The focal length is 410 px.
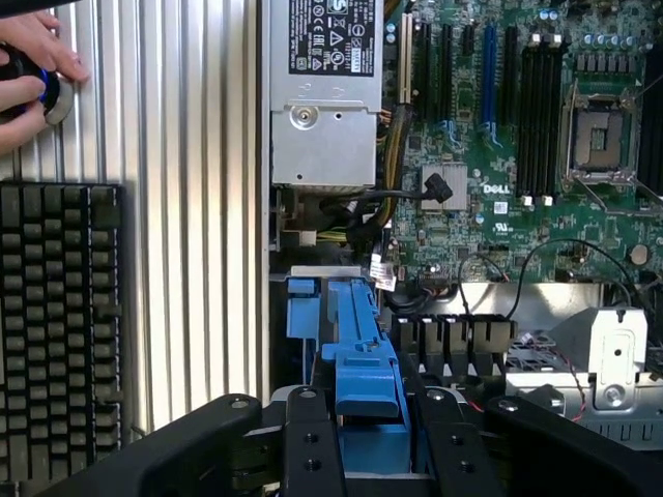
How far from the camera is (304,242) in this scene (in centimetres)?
31.1

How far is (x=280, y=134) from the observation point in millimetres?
243

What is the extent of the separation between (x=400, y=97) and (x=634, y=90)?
238 mm

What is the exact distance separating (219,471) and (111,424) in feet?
1.210

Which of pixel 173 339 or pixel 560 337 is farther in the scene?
pixel 173 339

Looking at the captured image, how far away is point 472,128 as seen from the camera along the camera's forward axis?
39.7 centimetres

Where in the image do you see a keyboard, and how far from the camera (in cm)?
(57, 321), 38.0 cm

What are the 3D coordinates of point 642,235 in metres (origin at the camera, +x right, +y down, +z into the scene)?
(0.321, -0.018, 0.415)

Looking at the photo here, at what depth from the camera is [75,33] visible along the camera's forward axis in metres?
0.393

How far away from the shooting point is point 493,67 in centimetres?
38.7

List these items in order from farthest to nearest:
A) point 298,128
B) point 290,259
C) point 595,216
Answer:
point 595,216, point 290,259, point 298,128

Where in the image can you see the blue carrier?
[365, 378]

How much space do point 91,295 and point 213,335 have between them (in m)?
0.122

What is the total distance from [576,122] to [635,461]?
400mm

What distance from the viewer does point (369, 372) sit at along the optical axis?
122 mm

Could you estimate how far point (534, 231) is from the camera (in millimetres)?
410

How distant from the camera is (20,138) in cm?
35.5

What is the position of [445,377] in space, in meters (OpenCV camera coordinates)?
(0.093, 0.101, 0.329)
